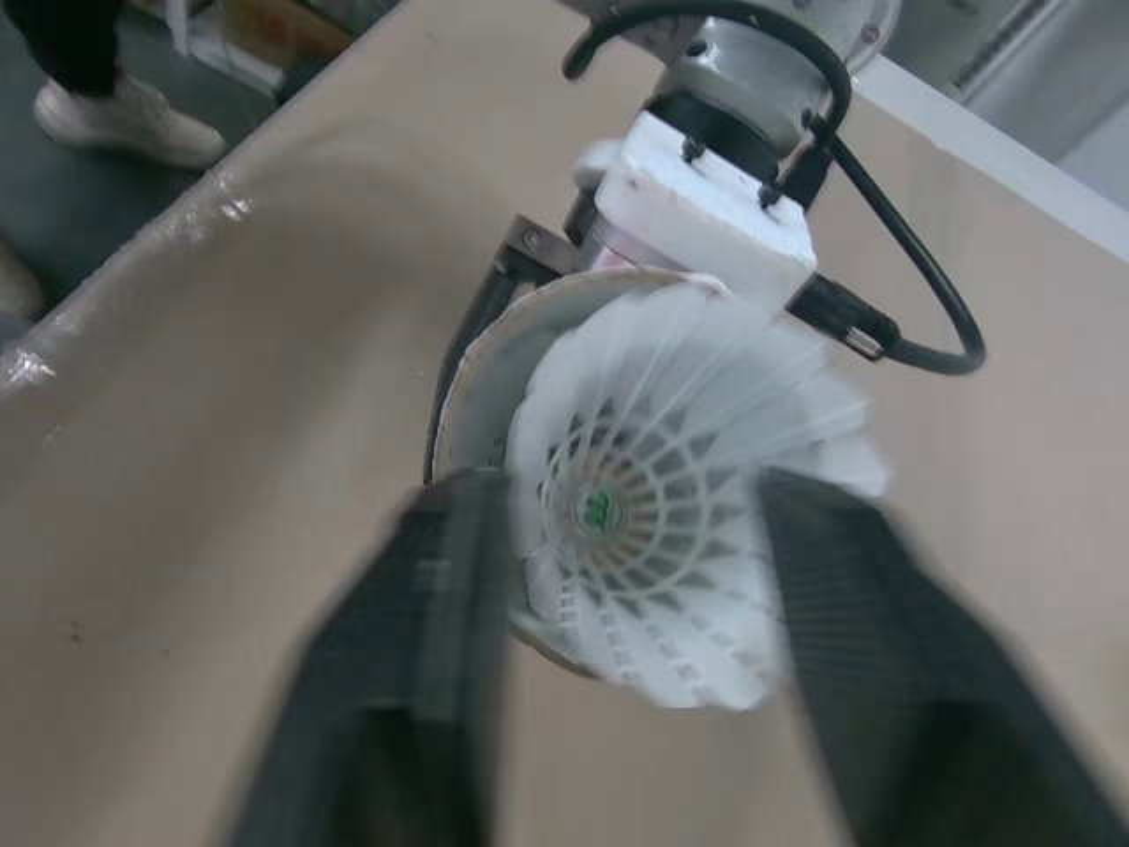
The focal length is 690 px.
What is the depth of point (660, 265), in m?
0.139
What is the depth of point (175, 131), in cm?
109.5
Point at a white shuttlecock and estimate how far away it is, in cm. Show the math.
Position in the image: (648, 419)
Endpoints: (579, 662), (769, 319)
Apparent span = sqrt((769 - 579)^2 + (662 - 319)^2) = 392 px
True span: about 6.5 cm
Distance from the camera = focal length * true span / apparent span = 690 * 6.5 / 392 = 11.4 cm
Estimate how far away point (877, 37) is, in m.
0.200
